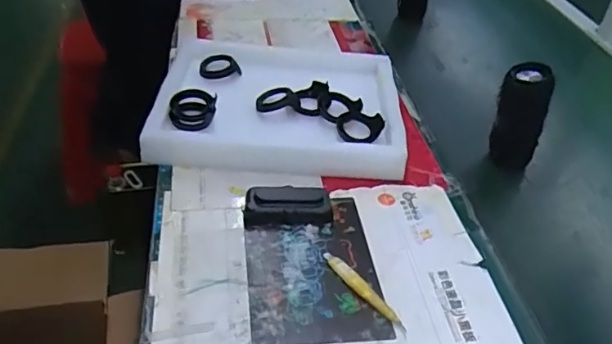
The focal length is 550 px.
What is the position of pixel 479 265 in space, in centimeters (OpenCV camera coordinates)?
(19.9, 10.7, 62.9)

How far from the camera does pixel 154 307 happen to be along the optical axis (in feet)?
1.861

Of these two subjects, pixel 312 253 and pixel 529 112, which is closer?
pixel 312 253

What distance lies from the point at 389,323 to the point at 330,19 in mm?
774

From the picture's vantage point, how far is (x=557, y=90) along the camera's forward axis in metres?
1.287

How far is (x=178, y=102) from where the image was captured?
795mm

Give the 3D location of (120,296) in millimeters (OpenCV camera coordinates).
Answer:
(-355, 239, 1051)

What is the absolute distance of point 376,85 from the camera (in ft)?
3.164

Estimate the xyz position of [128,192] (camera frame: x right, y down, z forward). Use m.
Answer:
(-0.484, 0.055, 1.500)

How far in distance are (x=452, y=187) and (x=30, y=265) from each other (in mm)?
869

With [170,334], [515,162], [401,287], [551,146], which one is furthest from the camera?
[551,146]

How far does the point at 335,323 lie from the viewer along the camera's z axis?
566 millimetres

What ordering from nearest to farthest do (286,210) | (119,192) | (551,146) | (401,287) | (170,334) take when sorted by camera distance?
1. (170,334)
2. (401,287)
3. (286,210)
4. (551,146)
5. (119,192)

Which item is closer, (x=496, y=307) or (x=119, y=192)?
(x=496, y=307)

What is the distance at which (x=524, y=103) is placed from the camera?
761 mm

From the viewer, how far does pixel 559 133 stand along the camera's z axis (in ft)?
4.093

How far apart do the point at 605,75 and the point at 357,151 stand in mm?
773

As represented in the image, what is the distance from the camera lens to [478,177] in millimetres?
874

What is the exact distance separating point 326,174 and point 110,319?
0.567 meters

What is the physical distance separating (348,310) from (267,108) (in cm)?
34.5

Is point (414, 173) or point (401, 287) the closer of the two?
point (401, 287)

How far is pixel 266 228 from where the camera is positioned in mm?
663

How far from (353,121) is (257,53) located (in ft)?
0.850
